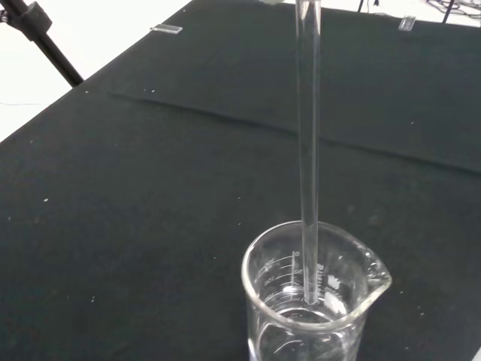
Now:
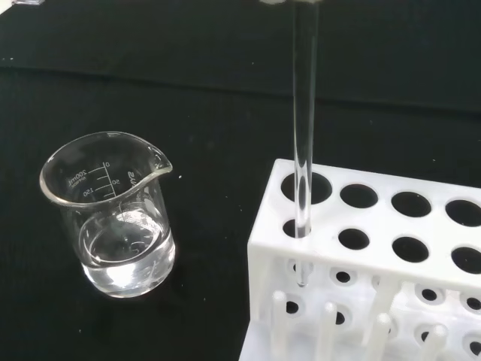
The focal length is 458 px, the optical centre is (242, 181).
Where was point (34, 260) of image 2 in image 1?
[189, 339]
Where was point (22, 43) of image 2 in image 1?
[163, 74]
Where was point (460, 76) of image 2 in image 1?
out of view
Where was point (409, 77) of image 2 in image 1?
out of view
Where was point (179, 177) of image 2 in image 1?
hidden
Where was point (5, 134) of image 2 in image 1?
[151, 176]
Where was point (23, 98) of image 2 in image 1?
[167, 138]
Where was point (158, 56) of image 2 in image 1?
[303, 103]
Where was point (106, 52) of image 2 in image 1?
[248, 93]
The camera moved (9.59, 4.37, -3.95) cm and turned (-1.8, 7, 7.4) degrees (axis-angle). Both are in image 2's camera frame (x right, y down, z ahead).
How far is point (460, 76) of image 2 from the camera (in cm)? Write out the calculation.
Same point in image 1: out of view, so can't triangulate
Estimated depth ≈ 51.0 cm
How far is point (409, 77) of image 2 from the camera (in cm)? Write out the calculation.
Same point in image 1: out of view, so can't triangulate
Estimated depth ≈ 51.2 cm
